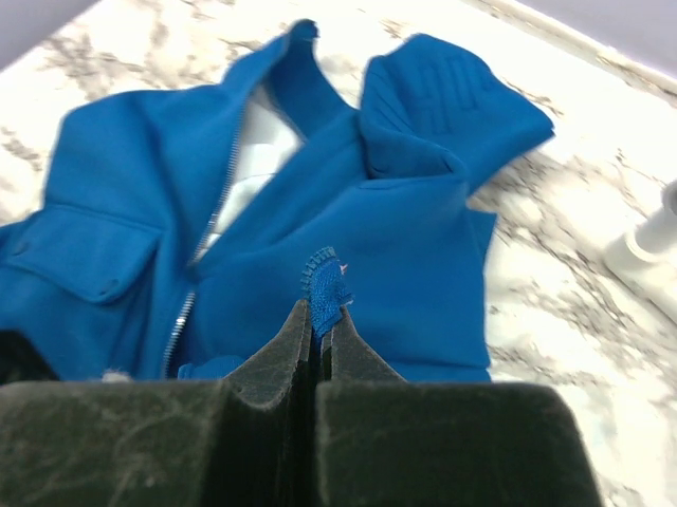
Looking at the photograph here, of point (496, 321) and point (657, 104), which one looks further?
point (657, 104)

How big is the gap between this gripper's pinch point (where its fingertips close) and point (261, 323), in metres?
0.138

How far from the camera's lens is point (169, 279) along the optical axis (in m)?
0.309

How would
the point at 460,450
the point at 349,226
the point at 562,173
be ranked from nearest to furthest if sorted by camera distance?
the point at 460,450
the point at 349,226
the point at 562,173

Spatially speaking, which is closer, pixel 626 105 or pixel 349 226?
pixel 349 226

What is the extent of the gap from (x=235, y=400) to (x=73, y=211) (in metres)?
0.366

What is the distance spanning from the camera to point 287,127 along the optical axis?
1.263ft

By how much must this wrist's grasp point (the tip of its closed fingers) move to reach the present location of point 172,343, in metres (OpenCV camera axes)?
(-0.115, 0.043, 0.147)

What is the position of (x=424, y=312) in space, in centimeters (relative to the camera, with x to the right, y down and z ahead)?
(5.9, 4.0, 29.4)

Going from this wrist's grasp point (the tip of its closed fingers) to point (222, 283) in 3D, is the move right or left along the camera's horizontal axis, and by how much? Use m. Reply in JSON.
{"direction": "left", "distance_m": 0.079}

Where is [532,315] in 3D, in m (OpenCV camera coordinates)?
(0.159, 0.049, 0.343)

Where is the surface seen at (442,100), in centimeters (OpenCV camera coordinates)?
(9.7, -15.0, 39.7)

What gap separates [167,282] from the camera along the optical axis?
307mm

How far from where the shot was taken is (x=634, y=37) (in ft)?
1.418

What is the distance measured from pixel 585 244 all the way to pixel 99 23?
63.9cm

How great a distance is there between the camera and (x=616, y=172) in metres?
0.385

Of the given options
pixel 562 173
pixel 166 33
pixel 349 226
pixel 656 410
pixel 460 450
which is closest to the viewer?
pixel 460 450

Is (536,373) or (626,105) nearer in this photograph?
(536,373)

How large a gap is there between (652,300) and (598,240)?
0.064 metres

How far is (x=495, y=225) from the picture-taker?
36.1cm

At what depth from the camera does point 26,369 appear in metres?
0.229

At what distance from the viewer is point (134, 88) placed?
491mm

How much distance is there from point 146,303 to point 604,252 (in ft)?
1.229

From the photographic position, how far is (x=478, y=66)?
0.401m

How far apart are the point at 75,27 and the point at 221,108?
0.350 meters

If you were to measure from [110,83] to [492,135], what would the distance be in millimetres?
447

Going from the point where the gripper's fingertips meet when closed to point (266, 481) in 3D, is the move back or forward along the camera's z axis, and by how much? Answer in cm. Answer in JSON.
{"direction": "back", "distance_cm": 9.3}
